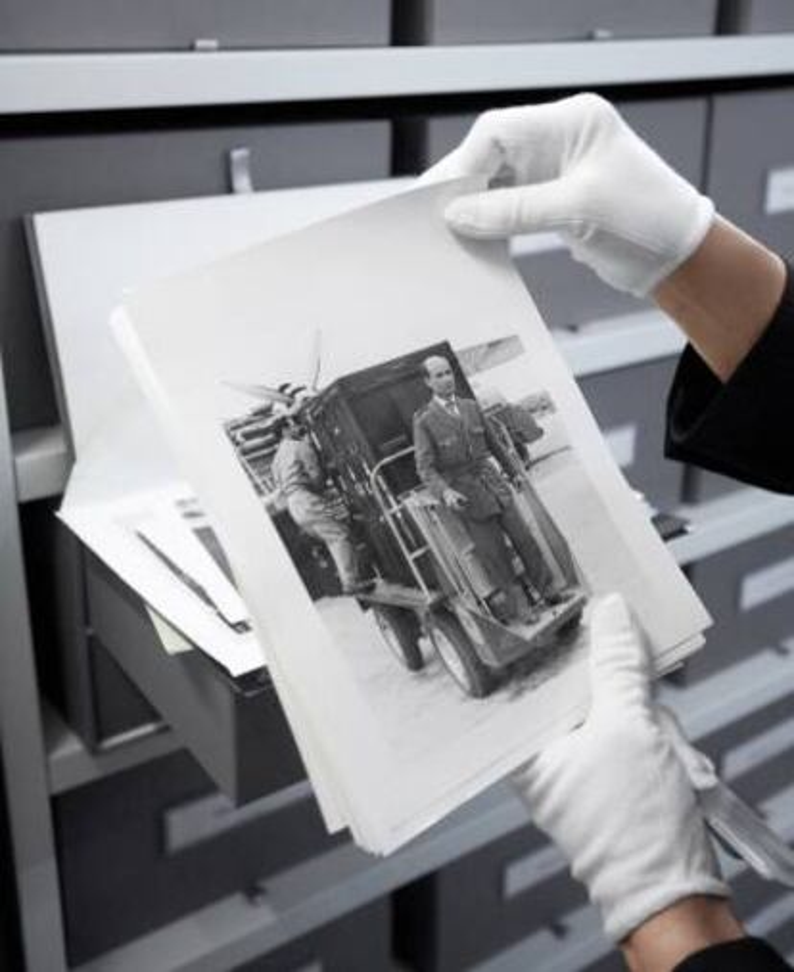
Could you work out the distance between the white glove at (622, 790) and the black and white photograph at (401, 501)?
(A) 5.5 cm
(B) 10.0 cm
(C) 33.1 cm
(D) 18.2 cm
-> (D) 18.2 cm
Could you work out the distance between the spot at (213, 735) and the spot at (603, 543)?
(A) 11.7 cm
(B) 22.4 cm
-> (B) 22.4 cm
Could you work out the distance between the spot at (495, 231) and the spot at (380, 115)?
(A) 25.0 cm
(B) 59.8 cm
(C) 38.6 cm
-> (A) 25.0 cm
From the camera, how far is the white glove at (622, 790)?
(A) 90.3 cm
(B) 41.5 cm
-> (A) 90.3 cm
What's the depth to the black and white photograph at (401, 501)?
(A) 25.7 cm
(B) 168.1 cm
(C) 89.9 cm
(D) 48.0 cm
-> (C) 89.9 cm
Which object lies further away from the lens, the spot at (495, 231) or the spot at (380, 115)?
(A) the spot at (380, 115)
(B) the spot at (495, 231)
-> (A) the spot at (380, 115)
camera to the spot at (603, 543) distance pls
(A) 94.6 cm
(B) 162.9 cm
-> (A) 94.6 cm
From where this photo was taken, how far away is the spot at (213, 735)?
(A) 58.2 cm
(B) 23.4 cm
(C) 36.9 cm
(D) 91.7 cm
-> (D) 91.7 cm
